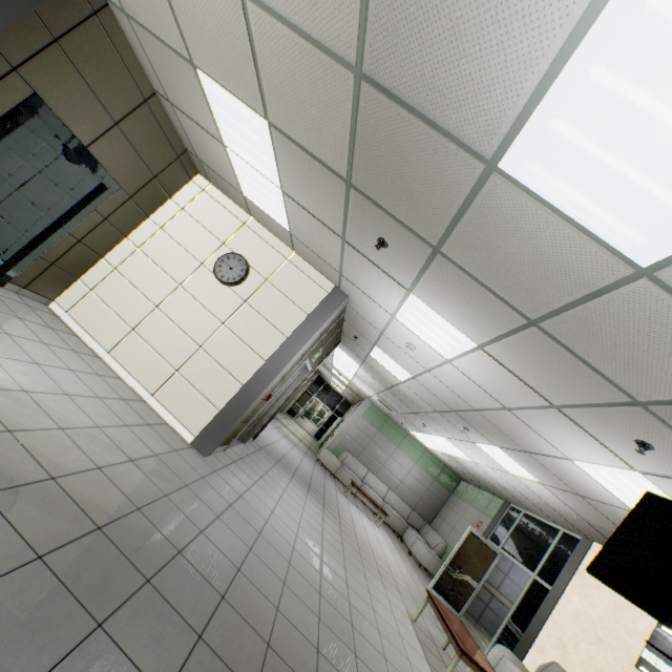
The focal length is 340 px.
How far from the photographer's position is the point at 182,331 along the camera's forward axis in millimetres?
5344

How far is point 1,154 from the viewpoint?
12.3 ft

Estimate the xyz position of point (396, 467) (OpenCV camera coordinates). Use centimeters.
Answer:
(248, 542, 1383)

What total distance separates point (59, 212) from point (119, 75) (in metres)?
1.99

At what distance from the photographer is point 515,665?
563 centimetres

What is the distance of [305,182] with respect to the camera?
11.8 ft

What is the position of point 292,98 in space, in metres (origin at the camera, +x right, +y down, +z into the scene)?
(-0.35, -1.90, 2.68)

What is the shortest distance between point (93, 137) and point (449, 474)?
14792mm

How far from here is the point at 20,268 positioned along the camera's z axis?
15.1 ft

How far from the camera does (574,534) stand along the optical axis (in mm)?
7461

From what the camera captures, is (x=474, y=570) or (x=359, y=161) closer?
(x=359, y=161)

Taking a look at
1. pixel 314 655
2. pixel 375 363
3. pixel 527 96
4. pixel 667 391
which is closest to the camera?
pixel 527 96

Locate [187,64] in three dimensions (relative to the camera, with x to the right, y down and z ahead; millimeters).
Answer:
(-1496, -2733, 3383)

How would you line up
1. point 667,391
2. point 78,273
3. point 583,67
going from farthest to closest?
point 78,273
point 667,391
point 583,67

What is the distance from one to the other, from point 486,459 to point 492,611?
17.2 feet

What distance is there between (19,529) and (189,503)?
176cm

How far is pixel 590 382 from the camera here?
2869 millimetres

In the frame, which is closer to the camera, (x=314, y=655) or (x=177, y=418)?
(x=314, y=655)

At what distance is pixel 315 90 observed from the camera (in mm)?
2439

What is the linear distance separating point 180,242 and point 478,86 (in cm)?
526

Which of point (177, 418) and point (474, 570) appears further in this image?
point (474, 570)

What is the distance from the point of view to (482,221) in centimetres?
230

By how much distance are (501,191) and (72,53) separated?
15.1 ft
